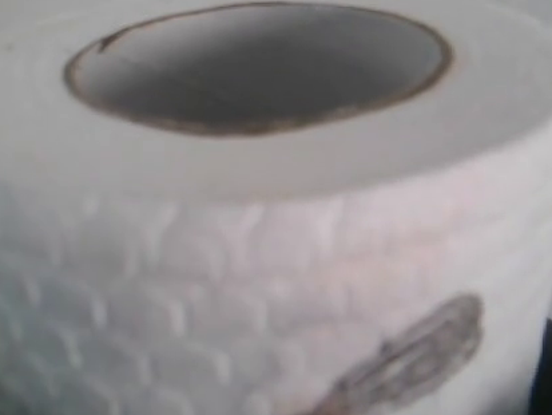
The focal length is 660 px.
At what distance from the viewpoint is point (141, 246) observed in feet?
0.184

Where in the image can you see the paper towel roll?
[259,251]

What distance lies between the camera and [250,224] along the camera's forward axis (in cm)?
5.5

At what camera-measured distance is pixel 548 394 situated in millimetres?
84

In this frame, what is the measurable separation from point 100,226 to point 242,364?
0.058 feet

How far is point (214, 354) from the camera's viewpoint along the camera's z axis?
6.0 cm

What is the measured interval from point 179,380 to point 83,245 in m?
0.015

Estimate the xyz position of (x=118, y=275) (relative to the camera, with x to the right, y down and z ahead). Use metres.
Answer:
(-0.014, 0.006, 0.057)

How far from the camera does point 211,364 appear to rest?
0.060m

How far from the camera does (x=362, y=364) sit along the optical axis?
6.3cm

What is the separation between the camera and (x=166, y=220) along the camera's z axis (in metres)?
0.055

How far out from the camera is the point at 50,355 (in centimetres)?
6.3

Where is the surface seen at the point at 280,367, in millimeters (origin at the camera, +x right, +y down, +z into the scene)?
(0, 14, 61)
